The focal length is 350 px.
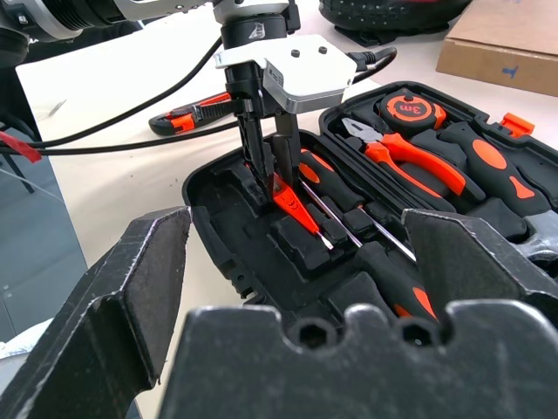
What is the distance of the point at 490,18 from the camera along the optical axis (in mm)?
446

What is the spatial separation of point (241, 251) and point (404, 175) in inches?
5.80

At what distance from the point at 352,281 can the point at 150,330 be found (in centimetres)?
18.4

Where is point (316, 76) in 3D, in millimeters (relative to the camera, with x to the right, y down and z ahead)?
(22, -73, 192)

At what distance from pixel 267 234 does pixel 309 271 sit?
52 mm

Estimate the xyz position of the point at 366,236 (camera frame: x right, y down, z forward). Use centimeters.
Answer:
(6.9, 2.1, 26.4)

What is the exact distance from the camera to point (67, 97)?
0.473 metres

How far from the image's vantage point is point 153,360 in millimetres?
68

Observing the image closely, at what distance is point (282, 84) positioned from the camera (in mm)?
193

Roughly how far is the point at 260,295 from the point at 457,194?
181 mm

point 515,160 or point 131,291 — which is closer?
point 131,291

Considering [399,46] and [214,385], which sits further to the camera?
[399,46]

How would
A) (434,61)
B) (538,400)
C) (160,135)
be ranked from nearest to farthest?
(538,400) < (160,135) < (434,61)

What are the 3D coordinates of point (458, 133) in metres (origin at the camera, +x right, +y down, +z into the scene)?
(0.166, -0.068, 0.316)

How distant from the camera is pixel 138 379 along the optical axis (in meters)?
0.068

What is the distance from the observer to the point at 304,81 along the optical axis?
0.190m

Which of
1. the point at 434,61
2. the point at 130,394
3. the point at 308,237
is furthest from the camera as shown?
the point at 434,61

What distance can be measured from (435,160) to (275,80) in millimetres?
168

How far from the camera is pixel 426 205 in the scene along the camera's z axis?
0.868ft

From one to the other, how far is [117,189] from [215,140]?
11.4cm

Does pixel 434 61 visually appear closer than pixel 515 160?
No

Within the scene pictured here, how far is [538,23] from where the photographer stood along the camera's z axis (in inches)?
16.71

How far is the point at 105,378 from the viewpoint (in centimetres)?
6.1
